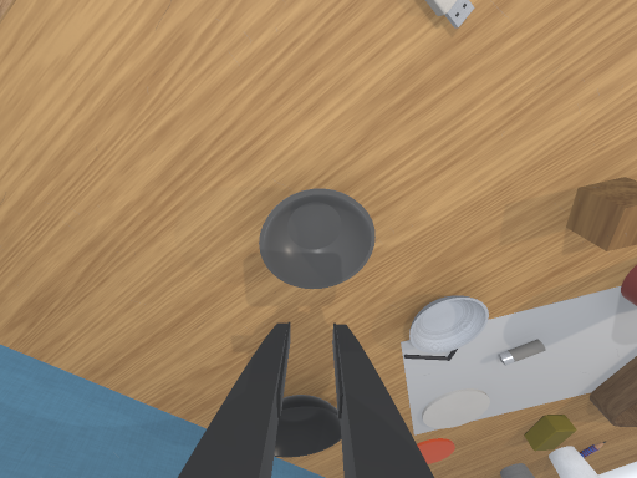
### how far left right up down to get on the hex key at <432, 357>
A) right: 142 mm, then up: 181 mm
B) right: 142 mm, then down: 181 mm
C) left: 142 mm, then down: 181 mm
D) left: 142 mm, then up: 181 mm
B)

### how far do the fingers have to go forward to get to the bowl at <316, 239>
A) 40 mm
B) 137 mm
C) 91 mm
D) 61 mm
B)

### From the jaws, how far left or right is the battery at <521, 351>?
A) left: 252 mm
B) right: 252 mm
B)

